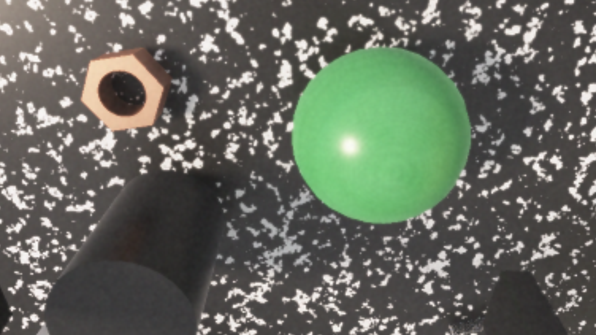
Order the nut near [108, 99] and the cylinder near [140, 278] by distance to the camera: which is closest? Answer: cylinder
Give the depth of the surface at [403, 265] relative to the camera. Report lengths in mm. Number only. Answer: 161
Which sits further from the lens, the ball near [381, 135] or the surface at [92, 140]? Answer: surface at [92, 140]
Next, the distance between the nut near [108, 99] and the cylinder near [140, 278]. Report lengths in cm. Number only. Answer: 5.2
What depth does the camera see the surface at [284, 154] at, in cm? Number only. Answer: 14.4
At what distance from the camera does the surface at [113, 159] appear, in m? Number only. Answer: 0.144
